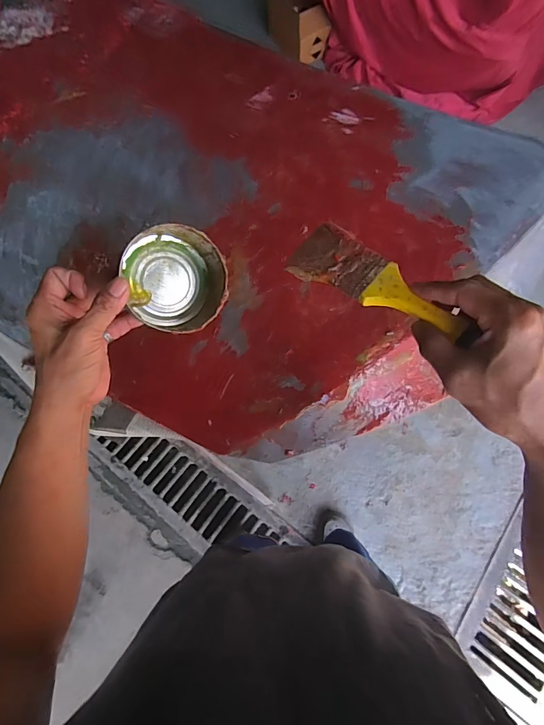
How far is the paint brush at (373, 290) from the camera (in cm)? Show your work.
Opposite edges: (295, 251), (481, 332)
Real size across the view ≈ 17.4 cm
Size in pixels = √((481 - 295)² + (332 - 251)²) = 203 px
Focal length ≈ 380 px
Depth = focal length × real size / size in pixels = 380 × 17.4 / 203 = 32.6 cm
